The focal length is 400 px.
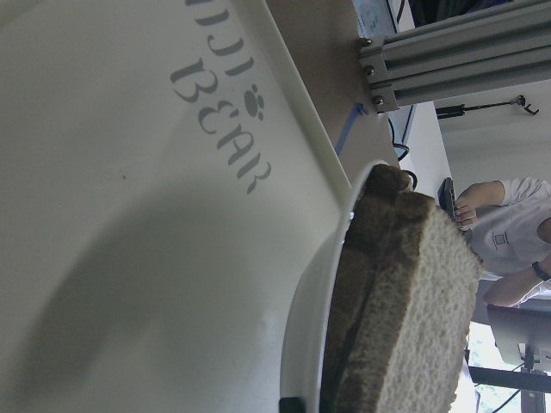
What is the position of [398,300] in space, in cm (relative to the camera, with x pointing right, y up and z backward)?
(4.2, -3.1, -13.7)

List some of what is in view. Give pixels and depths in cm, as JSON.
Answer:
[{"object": "bread", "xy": [413, 318], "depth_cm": 13.8}, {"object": "tray", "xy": [130, 215], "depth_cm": 15.2}]

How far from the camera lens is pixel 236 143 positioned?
21.0 cm

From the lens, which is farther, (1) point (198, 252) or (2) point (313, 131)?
(2) point (313, 131)

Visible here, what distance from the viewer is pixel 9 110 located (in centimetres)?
11.8

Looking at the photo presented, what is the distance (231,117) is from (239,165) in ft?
0.083

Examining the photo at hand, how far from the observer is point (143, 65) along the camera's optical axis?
0.161m

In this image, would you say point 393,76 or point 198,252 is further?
point 393,76

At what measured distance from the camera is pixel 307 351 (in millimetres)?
139

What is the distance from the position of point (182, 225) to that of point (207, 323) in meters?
0.048

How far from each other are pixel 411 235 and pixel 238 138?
0.107 m

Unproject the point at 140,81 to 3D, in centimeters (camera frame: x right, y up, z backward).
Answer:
(-5.4, 5.1, -16.0)

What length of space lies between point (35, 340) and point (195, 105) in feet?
0.377

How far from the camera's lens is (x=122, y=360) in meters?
0.147

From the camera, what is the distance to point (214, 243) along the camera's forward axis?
0.193 metres

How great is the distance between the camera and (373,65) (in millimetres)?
375

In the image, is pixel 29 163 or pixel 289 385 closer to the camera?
pixel 29 163

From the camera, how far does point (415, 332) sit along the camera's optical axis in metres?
0.139
